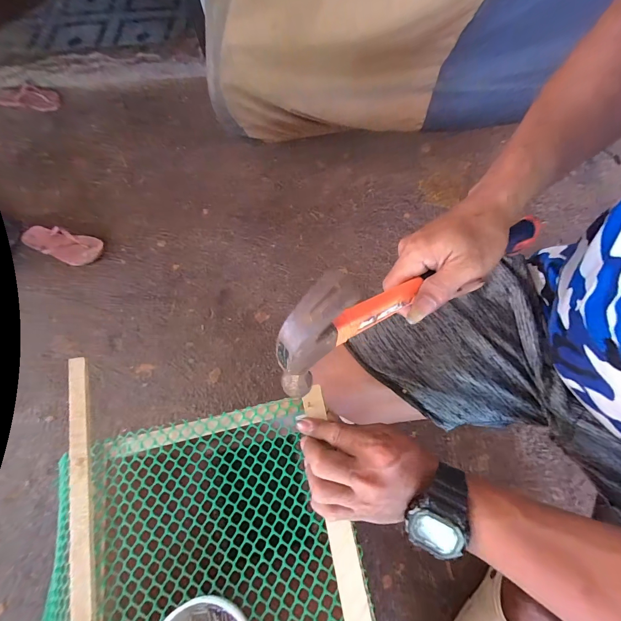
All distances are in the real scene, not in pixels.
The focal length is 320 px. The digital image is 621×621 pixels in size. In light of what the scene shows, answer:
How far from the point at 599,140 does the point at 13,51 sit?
5.891 ft

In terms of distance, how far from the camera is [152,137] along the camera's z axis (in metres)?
1.067

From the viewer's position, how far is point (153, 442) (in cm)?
33.7

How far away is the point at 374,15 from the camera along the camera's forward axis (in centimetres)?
52.9

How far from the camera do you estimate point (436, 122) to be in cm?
75.4

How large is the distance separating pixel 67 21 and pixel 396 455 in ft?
6.149

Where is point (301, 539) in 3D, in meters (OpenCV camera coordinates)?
(-0.008, 0.219, 0.307)

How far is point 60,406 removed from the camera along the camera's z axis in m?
0.722

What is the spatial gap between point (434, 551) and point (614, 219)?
1.112 feet

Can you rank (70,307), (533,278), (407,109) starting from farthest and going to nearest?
(70,307) > (407,109) > (533,278)

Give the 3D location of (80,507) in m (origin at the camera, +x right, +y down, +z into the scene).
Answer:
(-0.226, 0.193, 0.316)

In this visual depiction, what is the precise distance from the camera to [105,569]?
0.983 ft

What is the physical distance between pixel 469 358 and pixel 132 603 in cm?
42.9

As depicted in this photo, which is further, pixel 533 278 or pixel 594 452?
pixel 533 278

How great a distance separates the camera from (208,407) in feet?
2.328

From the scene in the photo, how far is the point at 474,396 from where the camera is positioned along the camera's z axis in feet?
1.334

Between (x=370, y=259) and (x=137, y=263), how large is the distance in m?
0.626

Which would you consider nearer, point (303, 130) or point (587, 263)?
point (587, 263)

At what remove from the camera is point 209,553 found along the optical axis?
30.4cm

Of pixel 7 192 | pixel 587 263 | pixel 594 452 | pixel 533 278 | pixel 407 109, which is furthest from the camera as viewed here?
pixel 7 192

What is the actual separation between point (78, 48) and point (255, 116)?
99.5 cm

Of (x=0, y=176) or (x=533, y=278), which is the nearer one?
(x=533, y=278)

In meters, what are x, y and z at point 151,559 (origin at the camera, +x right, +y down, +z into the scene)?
(-0.149, 0.233, 0.302)
